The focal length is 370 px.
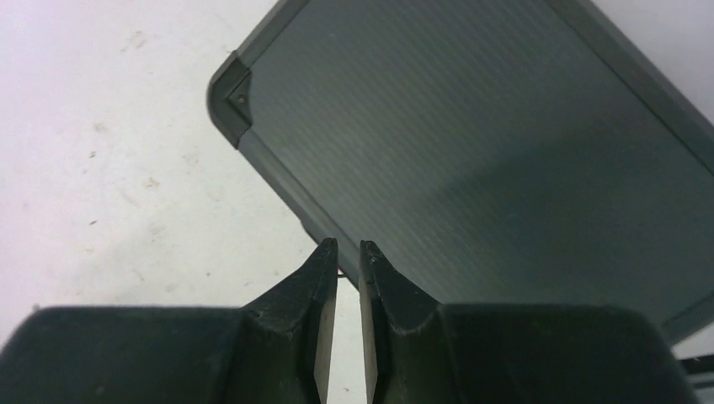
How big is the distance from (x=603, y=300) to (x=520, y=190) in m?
0.084

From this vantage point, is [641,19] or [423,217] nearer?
[423,217]

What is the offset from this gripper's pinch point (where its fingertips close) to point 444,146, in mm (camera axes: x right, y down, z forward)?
(61, -53, 85)

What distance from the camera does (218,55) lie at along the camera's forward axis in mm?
374

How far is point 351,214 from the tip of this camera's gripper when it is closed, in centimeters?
11.2

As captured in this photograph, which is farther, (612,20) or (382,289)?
(612,20)

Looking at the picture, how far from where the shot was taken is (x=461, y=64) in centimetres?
22.4

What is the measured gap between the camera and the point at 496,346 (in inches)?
1.24

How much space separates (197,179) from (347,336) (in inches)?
9.60

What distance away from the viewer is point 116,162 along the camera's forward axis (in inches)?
17.57

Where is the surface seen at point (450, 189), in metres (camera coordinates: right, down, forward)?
(0.062, -0.008, 0.238)

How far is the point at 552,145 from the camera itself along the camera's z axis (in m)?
0.216

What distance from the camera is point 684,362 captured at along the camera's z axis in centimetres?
30.6

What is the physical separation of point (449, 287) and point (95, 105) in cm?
45.7

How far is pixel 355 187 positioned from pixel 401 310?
0.182 m

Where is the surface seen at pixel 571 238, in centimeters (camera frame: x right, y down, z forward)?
(13.2, 2.3, 22.1)

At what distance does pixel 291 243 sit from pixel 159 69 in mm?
241

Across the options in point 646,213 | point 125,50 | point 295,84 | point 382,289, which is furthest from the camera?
point 125,50

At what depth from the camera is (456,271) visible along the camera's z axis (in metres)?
0.246

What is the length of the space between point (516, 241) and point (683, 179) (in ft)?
0.304

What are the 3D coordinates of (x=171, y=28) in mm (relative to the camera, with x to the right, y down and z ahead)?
(-194, -184, 384)

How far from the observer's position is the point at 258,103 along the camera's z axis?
0.876 ft

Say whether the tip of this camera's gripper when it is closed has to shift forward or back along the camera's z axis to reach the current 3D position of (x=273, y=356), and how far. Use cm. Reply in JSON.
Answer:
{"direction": "back", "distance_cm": 10.2}

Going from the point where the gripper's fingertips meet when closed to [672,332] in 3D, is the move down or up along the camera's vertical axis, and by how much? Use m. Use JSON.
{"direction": "down", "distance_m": 0.059}

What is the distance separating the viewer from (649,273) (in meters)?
0.211

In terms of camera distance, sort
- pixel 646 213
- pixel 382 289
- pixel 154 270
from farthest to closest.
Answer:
1. pixel 154 270
2. pixel 646 213
3. pixel 382 289

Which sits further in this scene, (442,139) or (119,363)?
(442,139)
